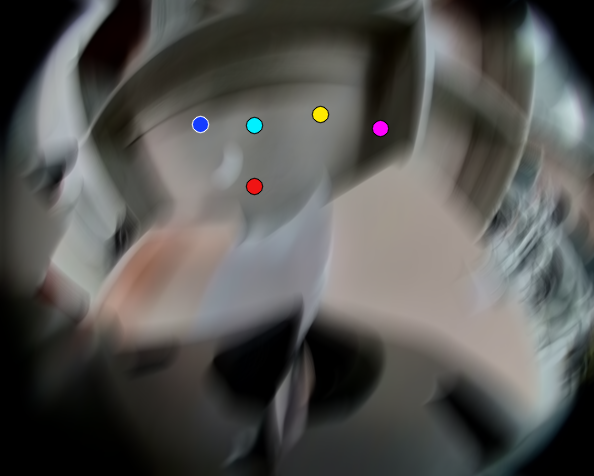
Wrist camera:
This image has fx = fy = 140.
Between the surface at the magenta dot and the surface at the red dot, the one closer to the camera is the surface at the magenta dot.
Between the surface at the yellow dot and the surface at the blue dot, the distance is 24 centimetres.
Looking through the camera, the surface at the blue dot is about 20 centimetres away.
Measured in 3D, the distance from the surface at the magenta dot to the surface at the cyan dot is 23 centimetres.
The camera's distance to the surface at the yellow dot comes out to 20 centimetres.
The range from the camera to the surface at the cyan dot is 21 centimetres.
